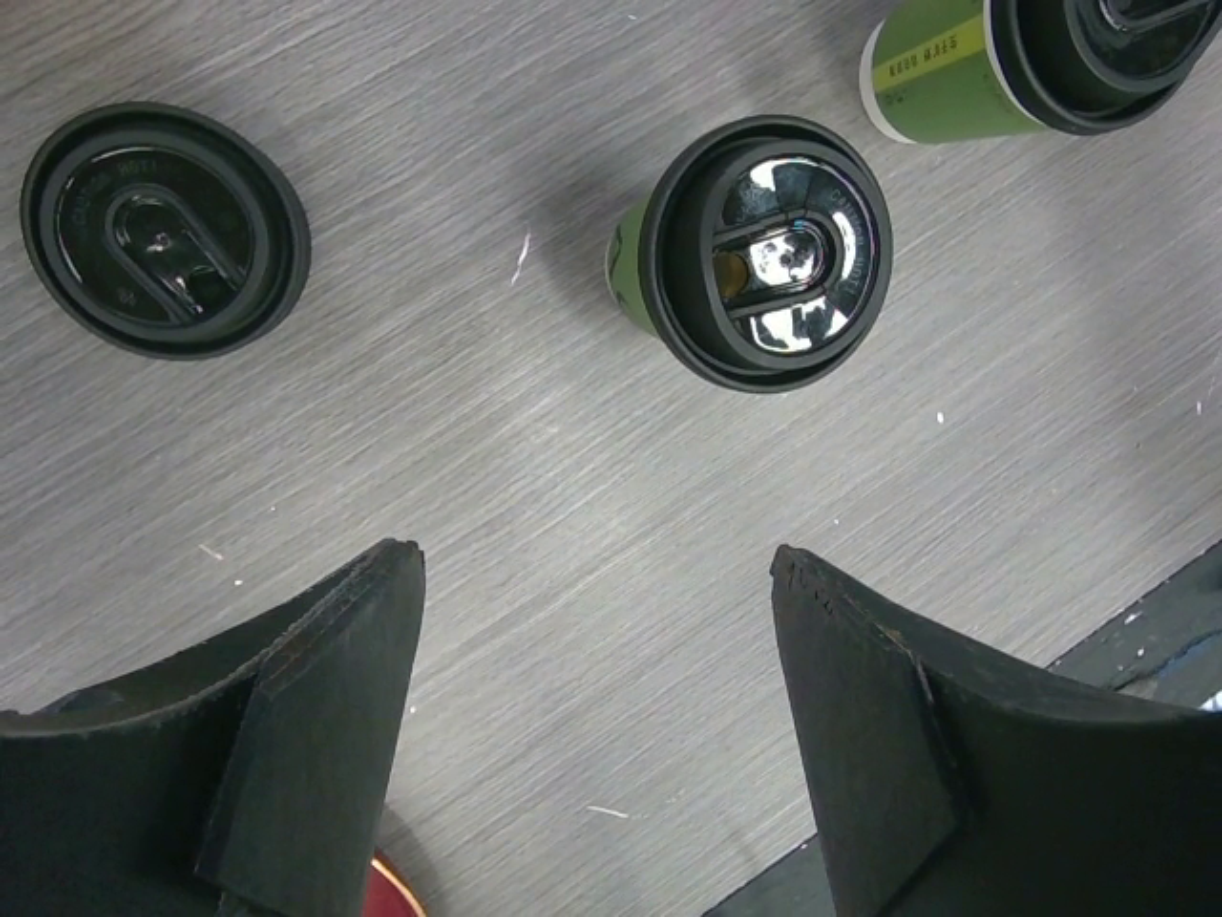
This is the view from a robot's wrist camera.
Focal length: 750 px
- width (the cup near (753, 258)): 8cm
- the black lid near (167, 234) / the cup near (753, 258) distance: 20cm
